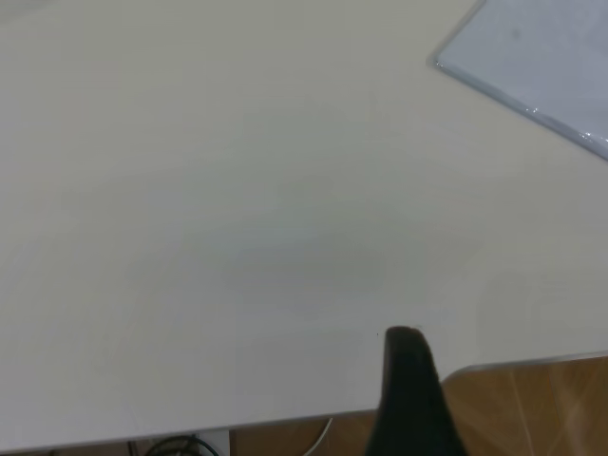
### is the spot at (287, 123) further away than 0.32 m from cam
yes

### Between the spot at (507, 97) and the spot at (552, 136), what's the distance in m? Digits only.
0.058

### Could you work out the distance between the spot at (38, 299) and the spot at (514, 95) in m? Digits only.
0.468

### Which one is closer up, the spot at (514, 95) or the spot at (38, 299)?
spot at (38, 299)

